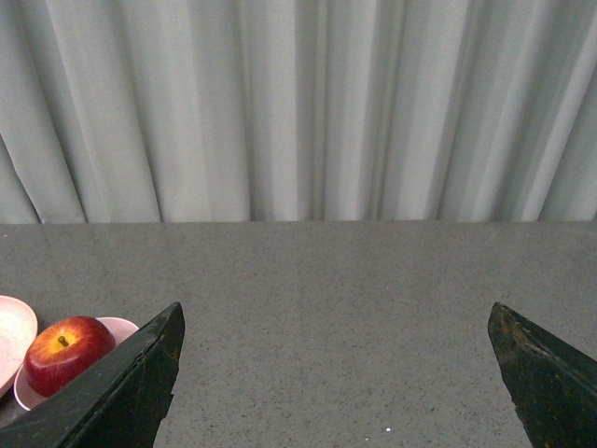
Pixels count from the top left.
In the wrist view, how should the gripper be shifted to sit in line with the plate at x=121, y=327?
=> 22 cm left, 25 cm down
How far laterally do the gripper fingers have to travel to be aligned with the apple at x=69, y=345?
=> 23 cm left
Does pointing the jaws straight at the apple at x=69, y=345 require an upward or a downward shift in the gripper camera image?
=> down
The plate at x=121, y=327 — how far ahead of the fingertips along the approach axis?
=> 24 cm
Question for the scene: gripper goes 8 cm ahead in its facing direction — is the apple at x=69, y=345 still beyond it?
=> yes
